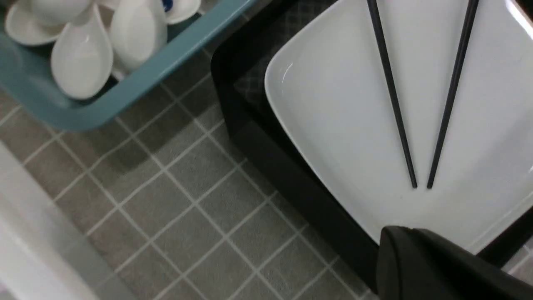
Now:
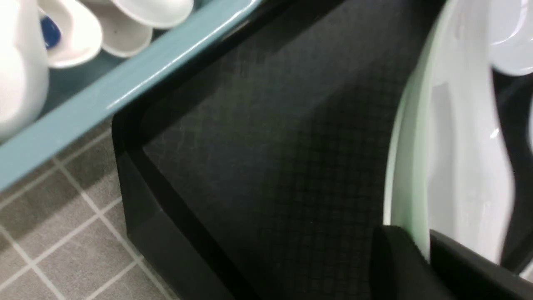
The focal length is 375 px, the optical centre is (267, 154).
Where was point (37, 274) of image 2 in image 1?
[168, 176]
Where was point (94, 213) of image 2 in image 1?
[203, 133]
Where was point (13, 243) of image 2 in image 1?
[150, 155]
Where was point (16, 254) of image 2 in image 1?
[153, 162]
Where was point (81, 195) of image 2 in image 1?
[193, 121]
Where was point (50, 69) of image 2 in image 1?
[167, 25]
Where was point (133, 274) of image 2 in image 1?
[235, 176]
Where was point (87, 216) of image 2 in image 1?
[198, 135]
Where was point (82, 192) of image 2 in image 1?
[194, 119]
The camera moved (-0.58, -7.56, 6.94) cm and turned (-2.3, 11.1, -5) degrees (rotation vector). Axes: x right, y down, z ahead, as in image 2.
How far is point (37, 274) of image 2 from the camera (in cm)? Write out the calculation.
Match in image 1: (168, 176)
Lens distortion: small
Without the rotation = (168, 176) rotated by (2.3, -11.1, 5) degrees = (84, 149)
Shift in y = 149 - 274 = -125 px
Pixels from centre = 149 - 154 = -5 px
Depth = (focal length * move down - pixels from centre * move ahead) / shift = (375 * (-7.56) - (-5) * 6.94) / (-125) = (-2835 - (-34.7)) / (-125) = -2800.3 / (-125) = 22.4 cm
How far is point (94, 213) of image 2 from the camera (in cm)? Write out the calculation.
Match in image 1: (203, 133)
Lens distortion: small
Without the rotation = (203, 133) rotated by (2.3, -11.1, 5) degrees = (127, 107)
Shift in y = 107 - 213 = -106 px
Pixels from centre = 107 - 154 = -47 px
Depth = (focal length * move down - pixels from centre * move ahead) / shift = (375 * (-7.56) - (-47) * 6.94) / (-106) = (-2835 - (-326.18)) / (-106) = -2508.82 / (-106) = 23.7 cm
